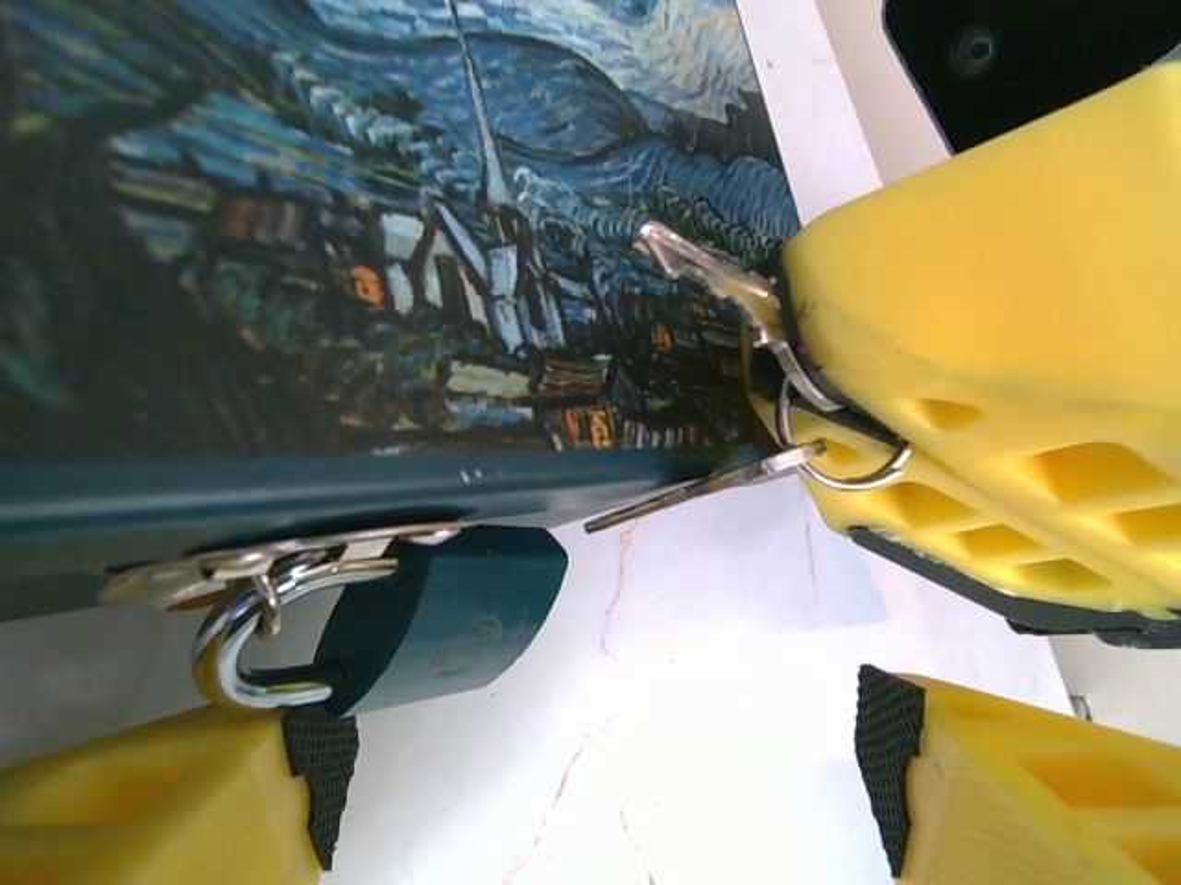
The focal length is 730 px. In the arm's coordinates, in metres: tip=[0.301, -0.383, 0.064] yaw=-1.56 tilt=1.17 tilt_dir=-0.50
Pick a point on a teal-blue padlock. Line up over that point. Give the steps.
Teal-blue padlock: pixel (434, 618)
Going straight down, the gripper lands at: (389, 736)
Offset right in the picture ~ -0.027 m (measured parallel to the ground, though from here the point appears right of the landing spot)
Offset up in the picture ~ 0.006 m
Picture right, in the arm's axes = (cos(yaw), sin(yaw)) = (cos(-1.56), sin(-1.56)) = (0.011, -1.000)
Picture up, in the arm's axes = (-sin(yaw), cos(yaw)) = (1.000, 0.011)
Move = offset right * picture right + offset up * picture up = -0.027 * (0.011, -1.000) + 0.006 * (1.000, 0.011) = (0.006, 0.027) m
Target = tip + move = (0.301, -0.383) + (0.006, 0.027) = (0.307, -0.356) m
Distance to move = sqrt(0.006**2 + 0.027**2) = 0.028 m
Already lined up (within 0.02 m)? 0.028 >= 0.02, so no
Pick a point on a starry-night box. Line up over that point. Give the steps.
Starry-night box: pixel (369, 222)
Going straight down, the gripper lands at: (389, 736)
Offset right in the picture ~ -0.055 m
Offset up in the picture ~ 0.028 m
Picture right, in the arm's axes = (cos(yaw), sin(yaw)) = (cos(-1.56), sin(-1.56)) = (0.011, -1.000)
Picture up, in the arm's axes = (-sin(yaw), cos(yaw)) = (1.000, 0.011)
Move = offset right * picture right + offset up * picture up = -0.055 * (0.011, -1.000) + 0.028 * (1.000, 0.011) = (0.027, 0.055) m
Target = tip + move = (0.301, -0.383) + (0.027, 0.055) = (0.328, -0.328) m
Distance to move = sqrt(0.027**2 + 0.055**2) = 0.061 m
Already lined up (within 0.02 m)? 0.061 >= 0.02, so no
